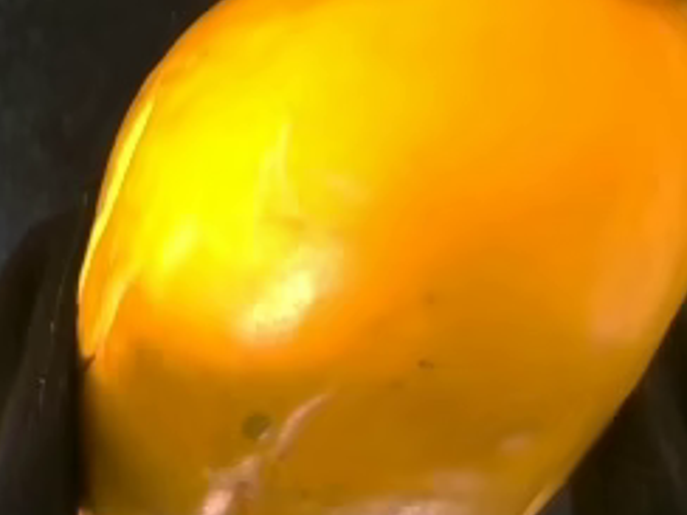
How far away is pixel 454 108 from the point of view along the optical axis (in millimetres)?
79

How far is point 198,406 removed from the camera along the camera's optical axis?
0.296ft

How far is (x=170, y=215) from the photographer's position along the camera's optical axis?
8.7 cm

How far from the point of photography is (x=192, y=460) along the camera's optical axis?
0.307 ft

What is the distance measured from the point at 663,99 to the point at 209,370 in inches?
1.89

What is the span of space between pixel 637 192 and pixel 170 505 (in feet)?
0.188

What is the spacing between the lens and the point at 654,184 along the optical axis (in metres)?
0.084

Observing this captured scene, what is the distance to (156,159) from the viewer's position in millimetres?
89

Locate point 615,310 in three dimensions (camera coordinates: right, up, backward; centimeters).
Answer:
(2.4, -0.5, -8.6)

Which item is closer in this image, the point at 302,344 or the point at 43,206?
the point at 302,344

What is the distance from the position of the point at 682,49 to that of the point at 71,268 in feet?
0.231

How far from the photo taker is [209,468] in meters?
0.093

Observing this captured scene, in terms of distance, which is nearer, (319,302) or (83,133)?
(319,302)

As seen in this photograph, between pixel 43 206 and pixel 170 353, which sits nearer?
pixel 170 353

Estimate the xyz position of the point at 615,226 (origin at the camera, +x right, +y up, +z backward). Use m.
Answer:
(0.023, 0.003, -0.083)

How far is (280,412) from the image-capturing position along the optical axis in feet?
0.287
